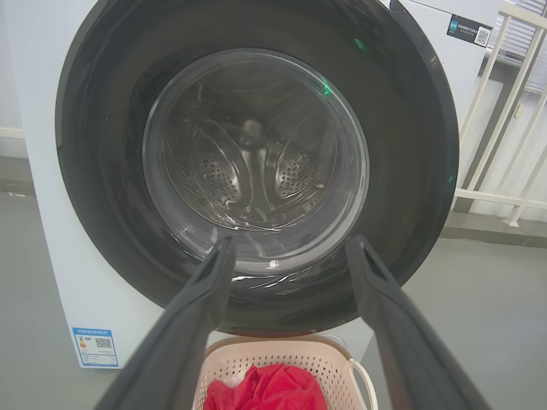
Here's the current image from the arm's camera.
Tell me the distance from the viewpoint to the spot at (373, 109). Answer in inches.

It's 14 in away.

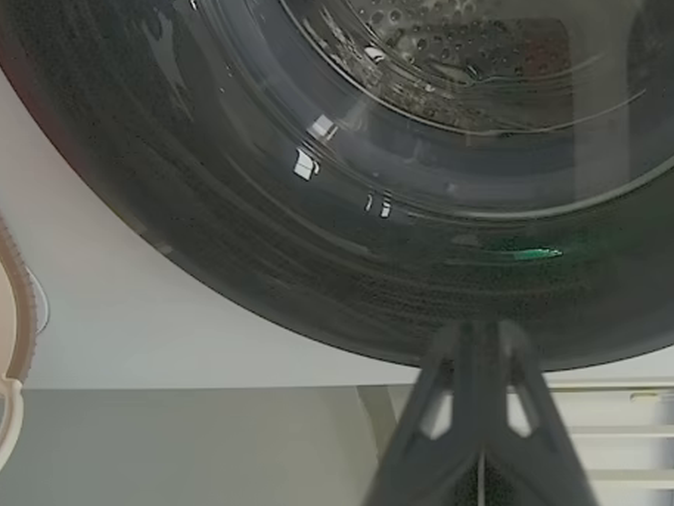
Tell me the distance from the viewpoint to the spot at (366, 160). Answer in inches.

It's 17 in away.

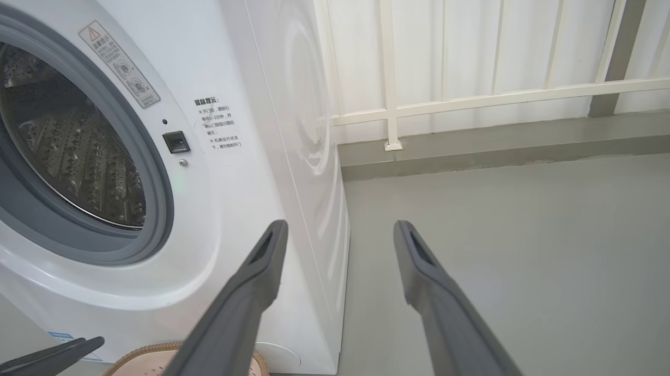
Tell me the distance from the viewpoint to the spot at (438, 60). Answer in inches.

It's 44 in away.

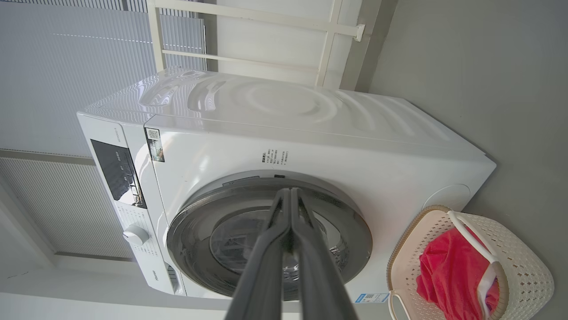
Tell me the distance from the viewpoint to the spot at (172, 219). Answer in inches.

It's 20 in away.

